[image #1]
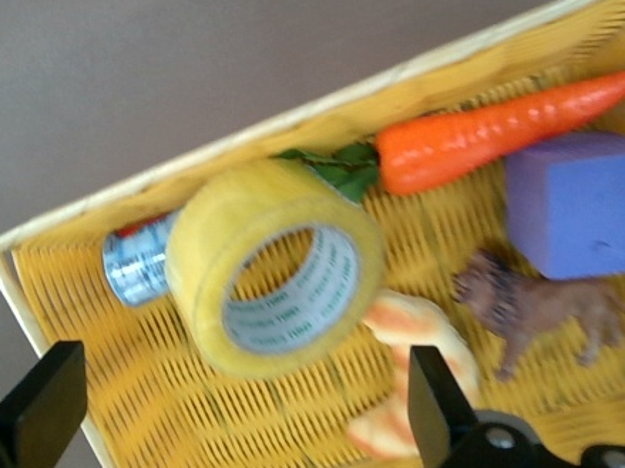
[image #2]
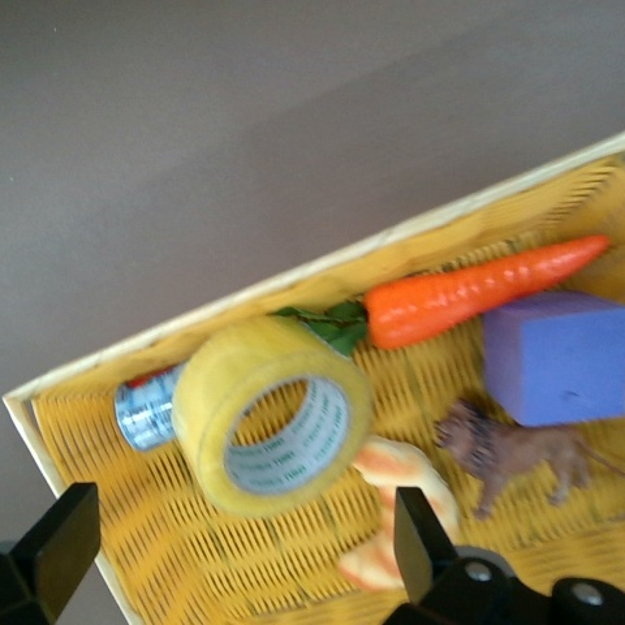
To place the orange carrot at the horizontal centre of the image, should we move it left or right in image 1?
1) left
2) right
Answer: 1)
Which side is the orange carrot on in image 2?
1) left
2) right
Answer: 2)
